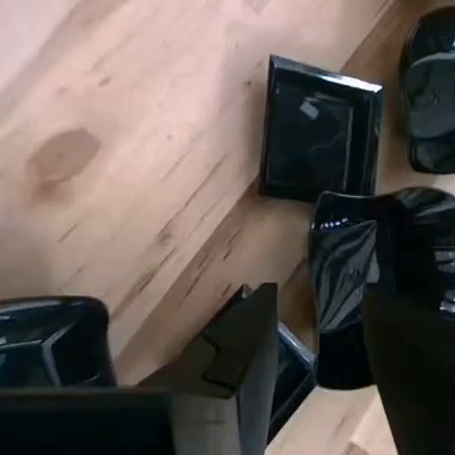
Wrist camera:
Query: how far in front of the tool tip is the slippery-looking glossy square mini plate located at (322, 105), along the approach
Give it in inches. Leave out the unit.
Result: 4.3
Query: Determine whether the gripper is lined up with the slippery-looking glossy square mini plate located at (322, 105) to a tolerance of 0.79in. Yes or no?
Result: no
